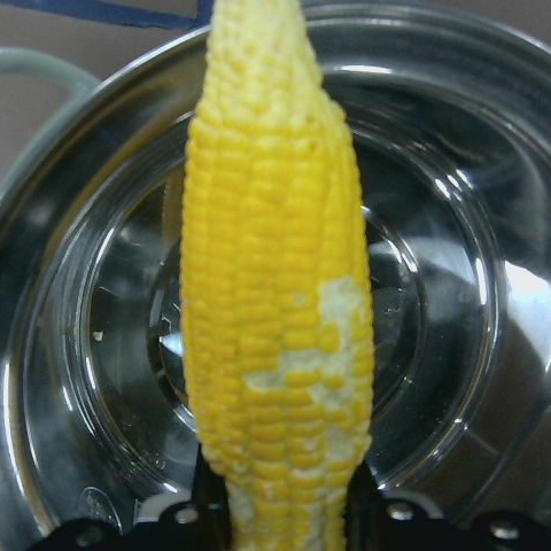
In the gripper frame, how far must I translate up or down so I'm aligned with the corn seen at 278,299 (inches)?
2.3 up
